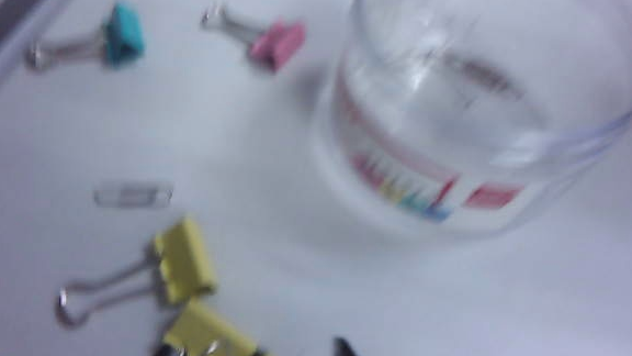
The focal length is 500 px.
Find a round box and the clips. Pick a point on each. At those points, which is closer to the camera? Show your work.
Round box: at (472, 89), depth ≈ 23.1 cm
Clips: at (203, 303), depth ≈ 16.9 cm
Comparison: 16.9 < 23.1
Answer: clips
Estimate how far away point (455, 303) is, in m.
0.176
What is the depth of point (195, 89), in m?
0.218
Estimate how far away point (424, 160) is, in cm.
15.4
